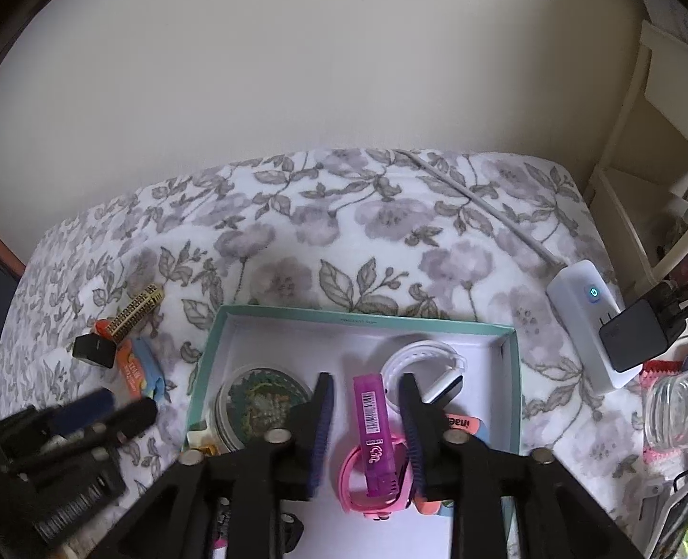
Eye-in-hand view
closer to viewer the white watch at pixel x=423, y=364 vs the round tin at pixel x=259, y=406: The round tin.
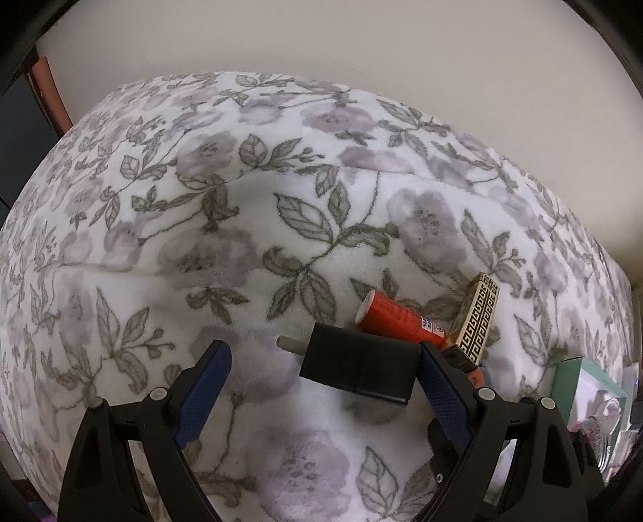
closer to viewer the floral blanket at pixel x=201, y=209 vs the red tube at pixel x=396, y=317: The red tube.
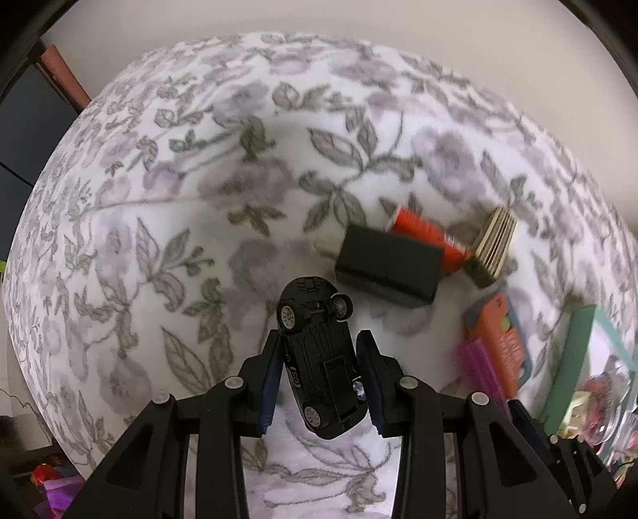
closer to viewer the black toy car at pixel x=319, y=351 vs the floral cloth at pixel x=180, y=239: The black toy car.
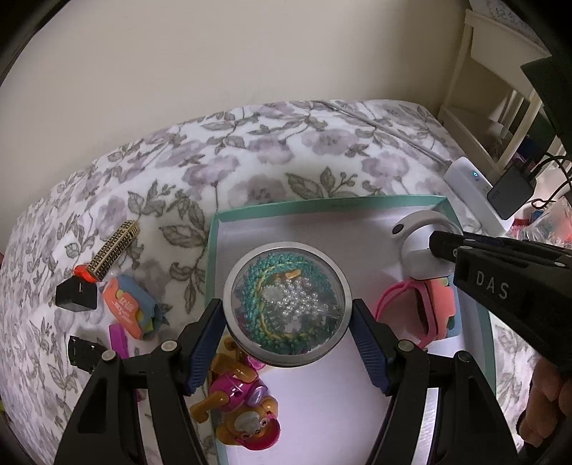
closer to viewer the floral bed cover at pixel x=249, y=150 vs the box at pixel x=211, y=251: The box.
